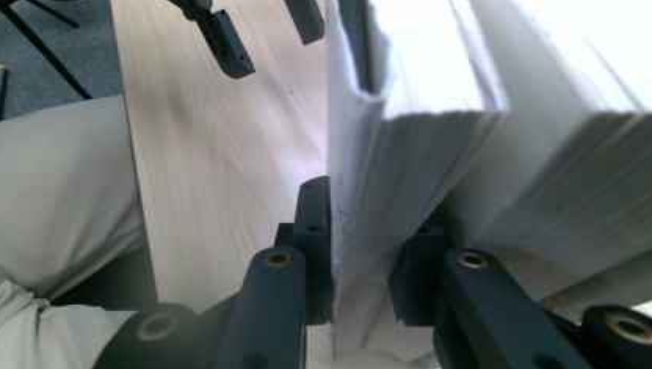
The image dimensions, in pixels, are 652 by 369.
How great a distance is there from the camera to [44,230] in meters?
0.337

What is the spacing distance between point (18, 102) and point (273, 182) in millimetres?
1371

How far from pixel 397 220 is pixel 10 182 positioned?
0.407 meters

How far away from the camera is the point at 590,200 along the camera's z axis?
64 millimetres

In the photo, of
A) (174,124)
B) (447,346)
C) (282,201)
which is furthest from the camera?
(174,124)

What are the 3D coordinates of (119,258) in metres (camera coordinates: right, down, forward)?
(-0.254, 0.091, 0.416)

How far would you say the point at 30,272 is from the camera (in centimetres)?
34.0

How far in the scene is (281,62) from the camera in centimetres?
36.1

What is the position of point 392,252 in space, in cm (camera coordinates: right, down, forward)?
(1.6, 1.6, 8.0)

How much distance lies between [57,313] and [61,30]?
1.518 meters

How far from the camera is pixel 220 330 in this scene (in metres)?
0.061

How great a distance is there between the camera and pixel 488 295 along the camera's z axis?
61mm

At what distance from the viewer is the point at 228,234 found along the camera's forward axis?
25.3cm

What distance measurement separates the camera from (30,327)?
306 millimetres

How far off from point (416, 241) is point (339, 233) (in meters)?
0.018

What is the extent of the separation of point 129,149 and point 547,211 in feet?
1.325

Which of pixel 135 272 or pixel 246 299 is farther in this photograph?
pixel 135 272

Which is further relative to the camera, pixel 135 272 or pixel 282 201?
pixel 135 272

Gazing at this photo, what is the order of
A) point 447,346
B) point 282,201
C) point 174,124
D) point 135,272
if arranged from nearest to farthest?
point 447,346 < point 282,201 < point 174,124 < point 135,272

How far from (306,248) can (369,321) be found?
0.069 metres

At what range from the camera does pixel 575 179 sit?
5.9 cm

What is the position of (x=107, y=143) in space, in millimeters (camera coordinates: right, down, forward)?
(-237, -44, 366)

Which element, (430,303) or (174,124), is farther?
(174,124)
